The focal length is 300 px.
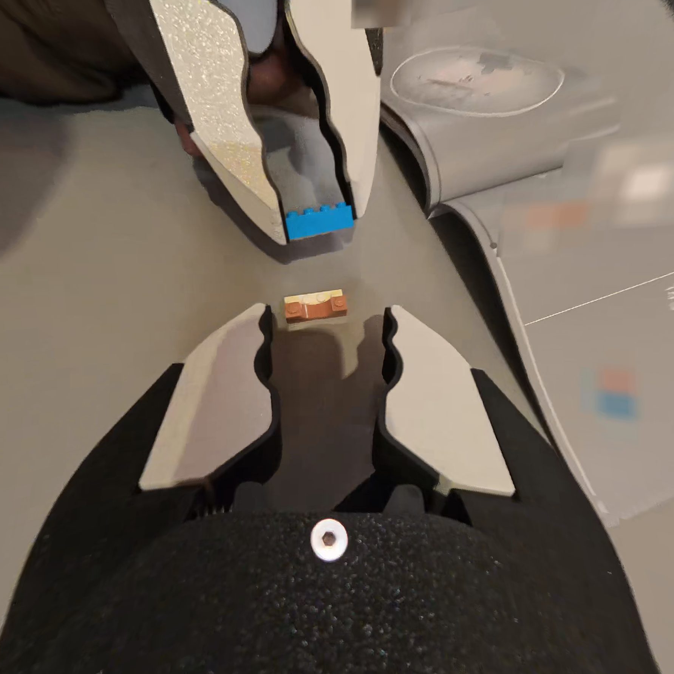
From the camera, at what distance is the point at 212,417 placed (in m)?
0.07

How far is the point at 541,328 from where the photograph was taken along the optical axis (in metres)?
0.15

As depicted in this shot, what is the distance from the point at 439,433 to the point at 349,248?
13.1cm

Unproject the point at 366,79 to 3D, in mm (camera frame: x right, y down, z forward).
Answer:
(12, -105, 121)

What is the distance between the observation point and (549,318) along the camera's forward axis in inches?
6.08

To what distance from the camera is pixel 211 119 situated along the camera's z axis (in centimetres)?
11.4

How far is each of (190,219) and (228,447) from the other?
0.16 meters

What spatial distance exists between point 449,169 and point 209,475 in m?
0.19

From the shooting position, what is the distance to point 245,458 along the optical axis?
6.7 cm

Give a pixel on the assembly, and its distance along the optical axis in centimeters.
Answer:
[316,307], 16.1 centimeters

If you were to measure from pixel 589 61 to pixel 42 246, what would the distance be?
0.41 m

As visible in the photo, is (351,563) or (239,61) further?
(239,61)

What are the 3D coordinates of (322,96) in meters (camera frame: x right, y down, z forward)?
(-0.006, -0.101, 0.124)

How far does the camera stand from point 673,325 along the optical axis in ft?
0.54

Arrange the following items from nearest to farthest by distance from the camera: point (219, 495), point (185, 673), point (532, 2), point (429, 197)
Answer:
point (185, 673) < point (219, 495) < point (429, 197) < point (532, 2)

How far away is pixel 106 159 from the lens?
0.19 metres

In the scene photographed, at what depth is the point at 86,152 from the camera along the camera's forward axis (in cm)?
19.2

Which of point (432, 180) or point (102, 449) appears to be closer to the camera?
point (102, 449)

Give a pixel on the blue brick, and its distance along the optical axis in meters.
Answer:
(318, 221), 0.142 meters
